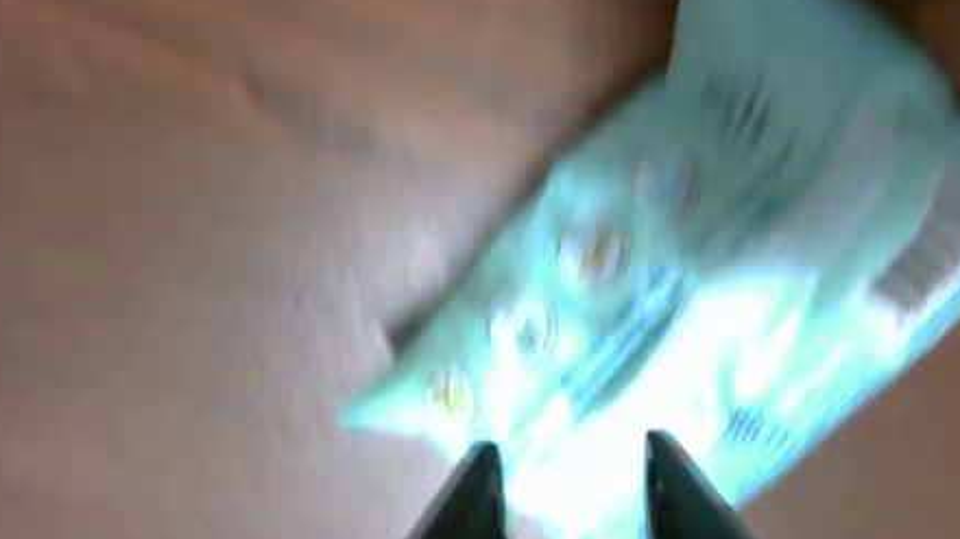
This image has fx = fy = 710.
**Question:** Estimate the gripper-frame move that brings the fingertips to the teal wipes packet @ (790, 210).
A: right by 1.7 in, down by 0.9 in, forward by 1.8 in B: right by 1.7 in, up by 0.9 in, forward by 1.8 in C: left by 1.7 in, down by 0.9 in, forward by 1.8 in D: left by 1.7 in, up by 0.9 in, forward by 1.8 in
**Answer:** B

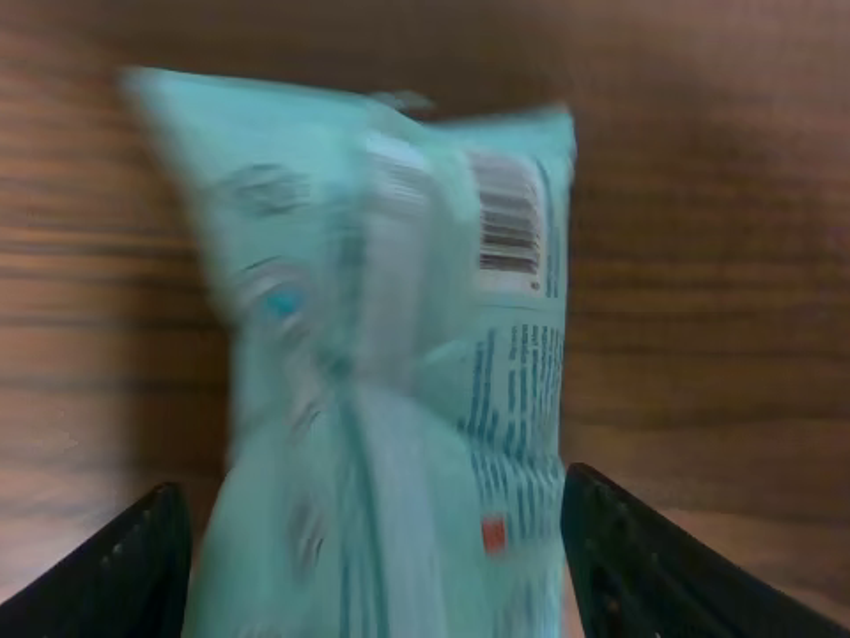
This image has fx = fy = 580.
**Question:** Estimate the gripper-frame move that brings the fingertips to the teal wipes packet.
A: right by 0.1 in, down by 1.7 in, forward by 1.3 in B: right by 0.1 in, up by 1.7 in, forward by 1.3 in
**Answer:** B

